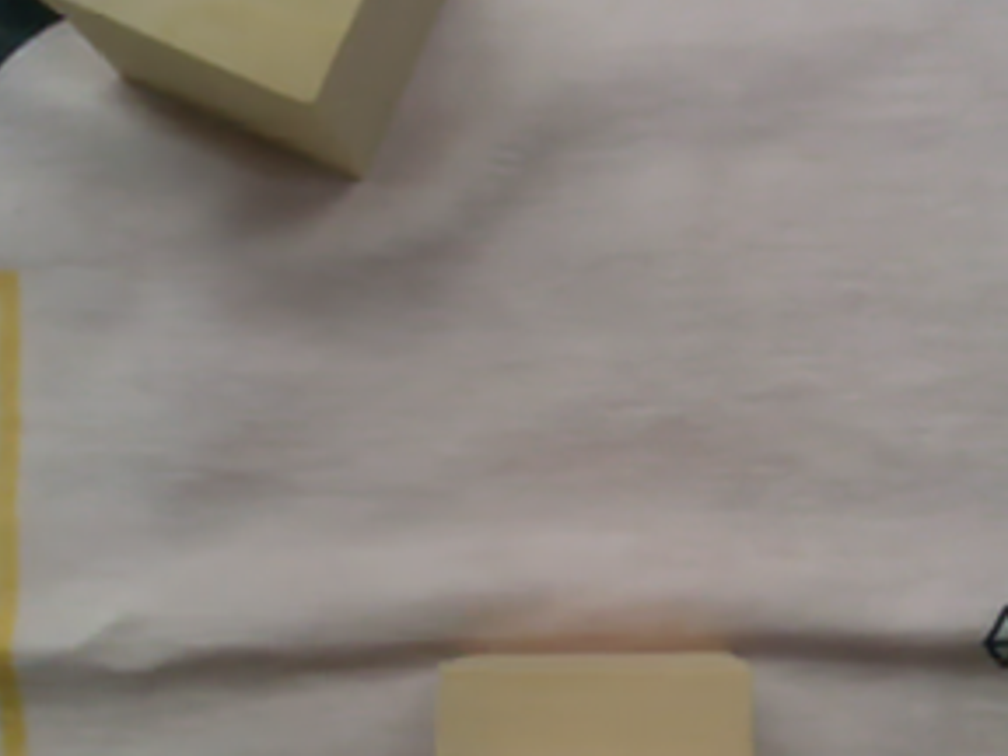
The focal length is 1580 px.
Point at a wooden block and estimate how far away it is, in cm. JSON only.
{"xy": [593, 743], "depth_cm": 29.8}
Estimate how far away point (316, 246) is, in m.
0.359
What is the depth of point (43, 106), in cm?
36.0
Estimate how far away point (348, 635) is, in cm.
35.5
